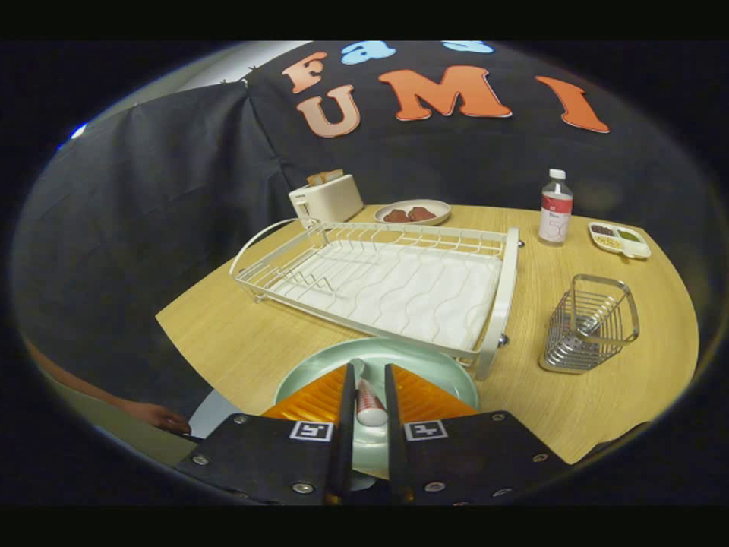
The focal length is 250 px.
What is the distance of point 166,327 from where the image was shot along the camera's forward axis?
0.50 metres

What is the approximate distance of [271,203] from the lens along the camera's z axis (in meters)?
1.04

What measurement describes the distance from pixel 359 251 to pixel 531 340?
1.232 feet

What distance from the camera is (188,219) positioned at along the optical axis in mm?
807

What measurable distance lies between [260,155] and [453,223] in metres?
0.87

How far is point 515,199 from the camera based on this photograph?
1.801 feet

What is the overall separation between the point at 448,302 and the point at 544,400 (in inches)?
7.80

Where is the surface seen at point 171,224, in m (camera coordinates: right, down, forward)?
(-0.762, -0.233, 0.751)

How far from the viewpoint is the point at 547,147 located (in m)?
0.41

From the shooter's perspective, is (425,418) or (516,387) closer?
(425,418)

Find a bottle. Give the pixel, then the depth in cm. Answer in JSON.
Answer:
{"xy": [555, 207], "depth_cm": 31.7}

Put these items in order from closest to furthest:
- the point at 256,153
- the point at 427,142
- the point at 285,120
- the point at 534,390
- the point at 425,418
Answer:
1. the point at 425,418
2. the point at 534,390
3. the point at 427,142
4. the point at 285,120
5. the point at 256,153

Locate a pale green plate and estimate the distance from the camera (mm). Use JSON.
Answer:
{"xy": [438, 374], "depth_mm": 231}

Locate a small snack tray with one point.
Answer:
(620, 240)

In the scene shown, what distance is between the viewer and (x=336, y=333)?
1.126ft

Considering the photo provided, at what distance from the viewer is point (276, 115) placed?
2.518 ft

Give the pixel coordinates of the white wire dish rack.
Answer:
(503, 289)

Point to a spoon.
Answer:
(370,407)

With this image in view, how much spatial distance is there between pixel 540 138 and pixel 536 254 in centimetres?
37.0

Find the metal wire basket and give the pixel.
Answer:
[589, 323]

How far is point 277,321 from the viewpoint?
1.313 feet

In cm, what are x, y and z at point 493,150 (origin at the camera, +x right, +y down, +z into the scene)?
(33.2, -36.9, 50.4)

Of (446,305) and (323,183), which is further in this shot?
(323,183)
